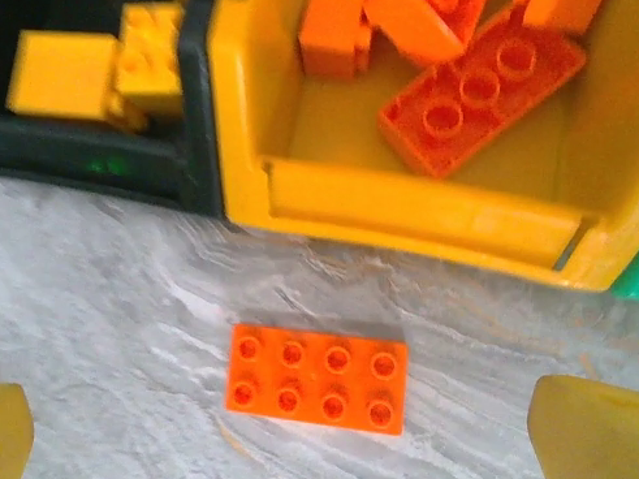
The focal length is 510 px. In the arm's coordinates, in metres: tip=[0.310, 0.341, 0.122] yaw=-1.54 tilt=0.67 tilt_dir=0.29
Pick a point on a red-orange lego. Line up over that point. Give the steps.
Red-orange lego: pixel (332, 380)
Where the gripper would land: (331, 363)
Error right in the image: about 0.000 m
Error up in the image: about -0.007 m
Image right, in the arm's axes = (cos(yaw), sin(yaw)) = (cos(-1.54), sin(-1.54)) = (0.031, -1.000)
Image up, in the arm's axes = (-sin(yaw), cos(yaw)) = (1.000, 0.031)
Move = error right * image right + error up * image up = 0.000 * (0.031, -1.000) + (-0.007) * (1.000, 0.031) = (-0.007, 0.000) m
Target = tip + move = (0.310, 0.341) + (-0.007, 0.000) = (0.303, 0.341) m
Distance to move = sqrt((-0.007)^2 + 0.000^2) = 0.007 m
Lined up before moving (within 0.02 m)? 0.007 < 0.02, so yes
